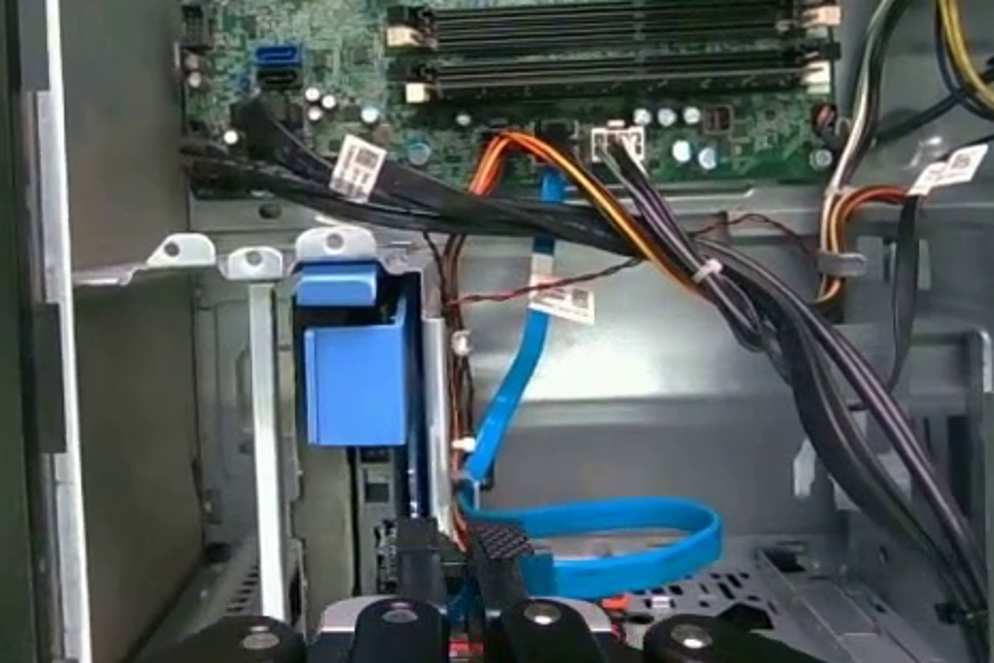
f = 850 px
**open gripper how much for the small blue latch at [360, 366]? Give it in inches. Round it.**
I'd estimate 1 in.

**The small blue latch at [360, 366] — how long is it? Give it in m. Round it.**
It's 0.04 m long.

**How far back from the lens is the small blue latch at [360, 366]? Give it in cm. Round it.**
Somewhere near 18 cm.

